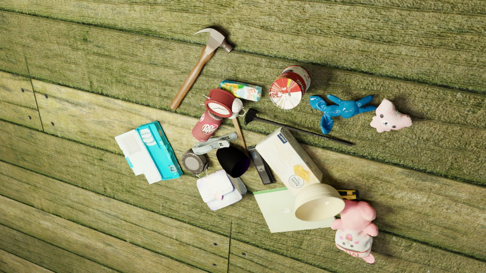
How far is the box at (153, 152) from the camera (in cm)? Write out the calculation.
Edges: (141, 125), (168, 179)
Real span across the line of sight ≈ 22.9 cm
Span in pixels = √((168 - 141)² + (179 - 125)²) = 60 px
Focal length ≈ 350 px
Distance = focal length · real span / span in pixels = 350 · 22.9 / 60 = 133.6 cm
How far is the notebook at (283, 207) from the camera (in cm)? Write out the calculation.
Edges: (266, 224), (334, 217)
Real span across the line of sight ≈ 23.4 cm
Span in pixels = √((334 - 266)² + (224 - 217)²) = 68 px
Distance = focal length · real span / span in pixels = 350 · 23.4 / 68 = 120.4 cm
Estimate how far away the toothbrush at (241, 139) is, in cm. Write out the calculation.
Edges: (234, 118), (247, 156)
Real span across the line of sight ≈ 13.3 cm
Span in pixels = √((247 - 234)² + (156 - 118)²) = 40 px
Distance = focal length · real span / span in pixels = 350 · 13.3 / 40 = 116.4 cm
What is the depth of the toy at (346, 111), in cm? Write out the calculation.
Edges: (311, 106), (376, 106)
Real span across the line of sight ≈ 17.7 cm
Span in pixels = 376 - 311 = 65 px
Distance = focal length · real span / span in pixels = 350 · 17.7 / 65 = 95.3 cm
